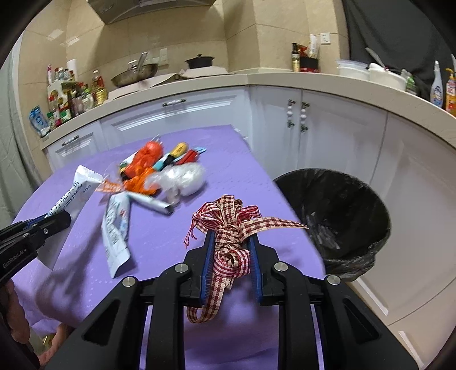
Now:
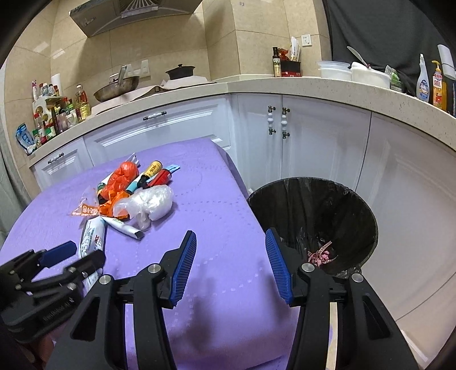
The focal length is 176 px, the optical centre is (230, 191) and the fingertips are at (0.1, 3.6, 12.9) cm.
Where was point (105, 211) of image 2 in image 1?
[131, 187]
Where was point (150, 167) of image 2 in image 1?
[176, 148]
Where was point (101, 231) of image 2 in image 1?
[126, 206]
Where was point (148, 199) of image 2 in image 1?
[181, 174]
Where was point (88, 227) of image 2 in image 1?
[113, 201]
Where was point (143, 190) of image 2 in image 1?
[175, 167]
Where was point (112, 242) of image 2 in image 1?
[138, 217]
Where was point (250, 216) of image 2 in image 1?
[281, 196]
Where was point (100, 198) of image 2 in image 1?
[123, 176]
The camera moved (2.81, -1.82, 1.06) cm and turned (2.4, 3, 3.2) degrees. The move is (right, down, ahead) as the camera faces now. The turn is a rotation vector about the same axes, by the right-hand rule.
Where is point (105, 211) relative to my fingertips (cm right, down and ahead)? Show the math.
In image 1: (131, 187)
Lens distortion: too large to triangulate
Depth ≈ 21.5 cm
Right of the camera ≈ -18.9 cm
Down from the camera ≈ 2.9 cm
From the fingertips = (right, down, depth) - fingertips = (-18.9, 2.9, 21.5) - (0.1, 3.6, 12.9) = (-19.0, -0.7, 8.6) cm
Is that point where the fingertips would close? no
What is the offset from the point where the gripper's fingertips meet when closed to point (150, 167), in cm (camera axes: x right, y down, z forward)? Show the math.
In image 1: (176, 148)
Lens distortion: too large to triangulate
Depth ≈ 31.0 cm
Right of the camera ≈ -15.6 cm
Down from the camera ≈ -4.6 cm
From the fingertips = (right, down, depth) - fingertips = (-15.6, -4.6, 31.0) - (0.1, 3.6, 12.9) = (-15.7, -8.2, 18.1) cm
Is that point where the fingertips would close? no
